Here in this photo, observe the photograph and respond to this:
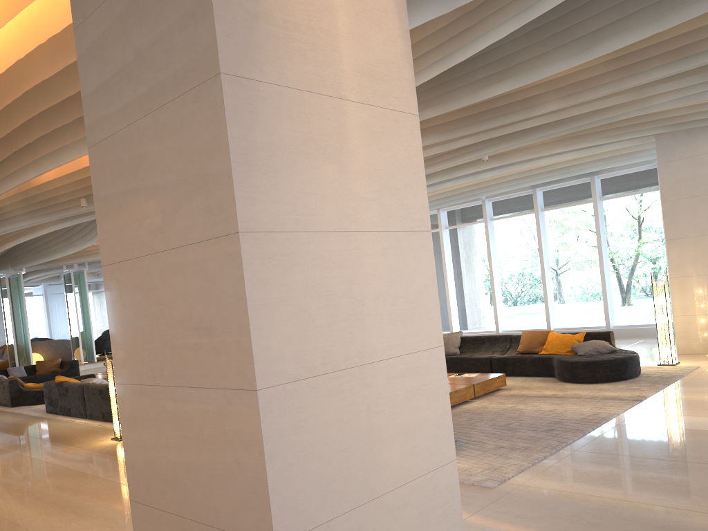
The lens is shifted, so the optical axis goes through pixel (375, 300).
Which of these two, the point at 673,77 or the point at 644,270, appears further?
the point at 644,270

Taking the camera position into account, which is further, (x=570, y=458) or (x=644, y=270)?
(x=644, y=270)

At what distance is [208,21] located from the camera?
241cm

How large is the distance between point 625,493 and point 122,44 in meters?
4.11

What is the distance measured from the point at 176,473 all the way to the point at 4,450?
269 inches

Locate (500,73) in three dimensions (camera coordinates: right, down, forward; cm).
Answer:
(130, -234, 632)

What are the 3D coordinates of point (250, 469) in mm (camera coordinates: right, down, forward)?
(-505, 685, 2487)

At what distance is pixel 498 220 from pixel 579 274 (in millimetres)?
2468

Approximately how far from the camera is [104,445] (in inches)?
309

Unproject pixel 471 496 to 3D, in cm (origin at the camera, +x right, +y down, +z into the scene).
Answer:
(71, 144, 453)

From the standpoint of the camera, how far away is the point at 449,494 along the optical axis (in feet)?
10.7

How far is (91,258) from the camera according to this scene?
19.0 meters

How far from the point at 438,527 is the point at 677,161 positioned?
868 centimetres

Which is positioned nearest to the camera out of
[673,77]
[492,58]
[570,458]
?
[570,458]

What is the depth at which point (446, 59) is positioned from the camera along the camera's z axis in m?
5.52

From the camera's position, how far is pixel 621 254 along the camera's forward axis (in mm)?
13137

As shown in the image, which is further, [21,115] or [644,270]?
[644,270]

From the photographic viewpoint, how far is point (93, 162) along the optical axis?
3.20 meters

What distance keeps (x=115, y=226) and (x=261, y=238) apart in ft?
3.48

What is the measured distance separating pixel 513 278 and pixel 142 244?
12834 mm

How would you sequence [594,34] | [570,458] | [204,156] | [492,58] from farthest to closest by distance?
1. [492,58]
2. [594,34]
3. [570,458]
4. [204,156]

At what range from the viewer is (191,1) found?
8.12ft

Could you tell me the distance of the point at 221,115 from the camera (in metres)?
2.41
